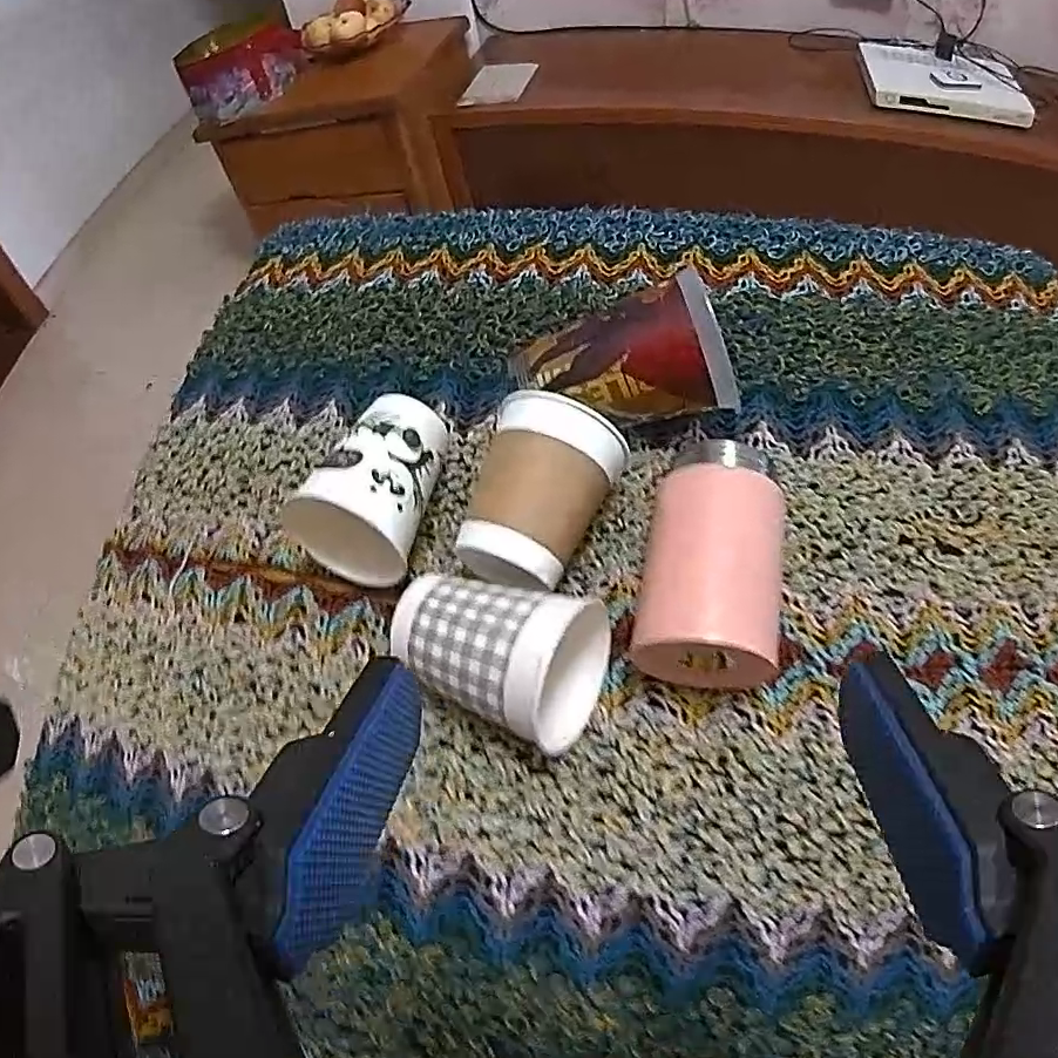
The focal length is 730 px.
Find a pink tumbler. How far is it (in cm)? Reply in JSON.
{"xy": [710, 602], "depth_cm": 29.6}
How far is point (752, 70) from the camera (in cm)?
125.0
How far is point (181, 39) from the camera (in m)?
1.91
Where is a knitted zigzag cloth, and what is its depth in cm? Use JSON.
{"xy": [657, 947], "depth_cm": 27.2}
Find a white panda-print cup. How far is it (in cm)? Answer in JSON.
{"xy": [358, 513], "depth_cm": 32.4}
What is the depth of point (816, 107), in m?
1.16
